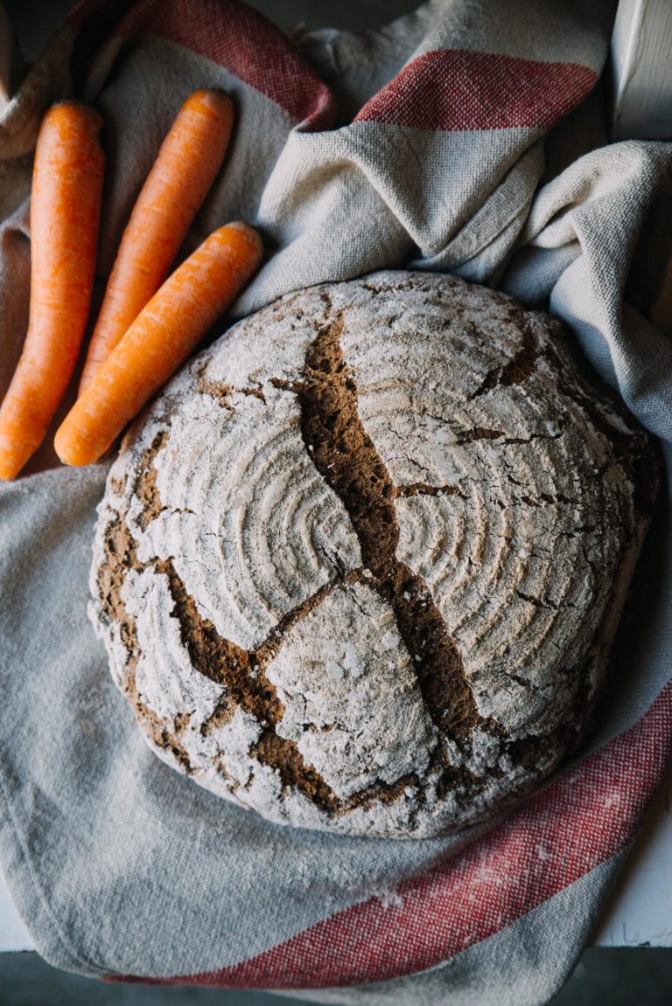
Give me the width of the long carrot at (161, 218), please.
A) 1.5 centimeters
B) 0.9 centimeters
C) 0.5 centimeters
D) 2.5 centimeters
D

How long is the long carrot at (161, 218) at its longest point?
A) 9.8 centimeters
B) 15.5 centimeters
B

Let's figure out how wide the cracked bread crust at (372, 558) is.
A) 44.6 centimeters
B) 23.4 centimeters
C) 6.4 centimeters
D) 12.2 centimeters
B

Please report the distance between the lens and the cracked bread crust at (372, 558).
A) 109.6 centimeters
B) 47.1 centimeters
C) 71.9 centimeters
B

Based on this photo, what's the distance between the cracked bread crust at (372, 558) and the long carrot at (161, 218)?
A) 19.9 centimeters
B) 14.1 centimeters
C) 28.2 centimeters
A

